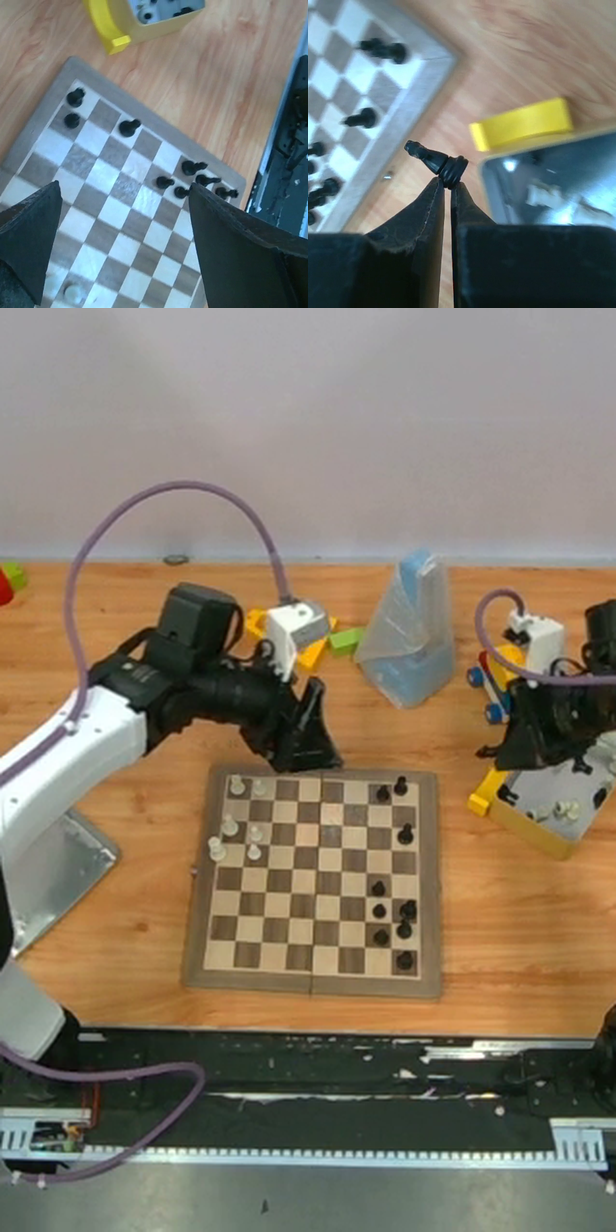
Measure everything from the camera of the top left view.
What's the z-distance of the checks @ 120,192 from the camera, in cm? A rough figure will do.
31 centimetres
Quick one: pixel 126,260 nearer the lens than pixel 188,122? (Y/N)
Y
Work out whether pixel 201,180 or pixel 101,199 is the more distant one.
pixel 201,180
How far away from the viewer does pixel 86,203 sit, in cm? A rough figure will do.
29 centimetres
